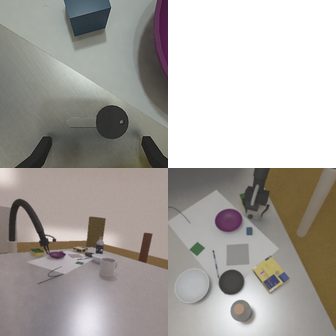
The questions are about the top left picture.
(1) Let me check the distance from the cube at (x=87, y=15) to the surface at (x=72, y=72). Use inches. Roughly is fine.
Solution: about 2 inches
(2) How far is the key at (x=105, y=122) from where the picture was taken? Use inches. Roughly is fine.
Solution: about 4 inches
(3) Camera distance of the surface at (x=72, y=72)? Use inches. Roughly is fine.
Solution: about 4 inches
